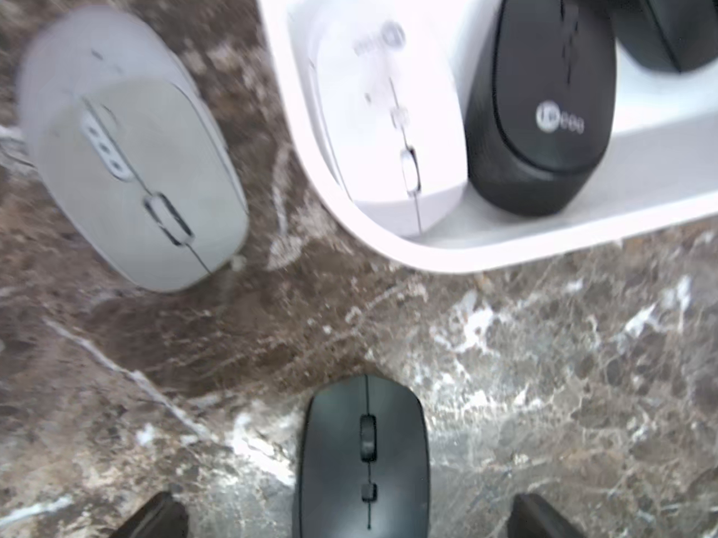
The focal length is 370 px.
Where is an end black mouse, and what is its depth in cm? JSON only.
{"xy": [545, 83], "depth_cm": 15.3}
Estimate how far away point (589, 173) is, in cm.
15.7
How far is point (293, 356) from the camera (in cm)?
17.3
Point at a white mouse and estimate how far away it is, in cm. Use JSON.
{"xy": [122, 136], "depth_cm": 12.5}
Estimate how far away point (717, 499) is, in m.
0.21
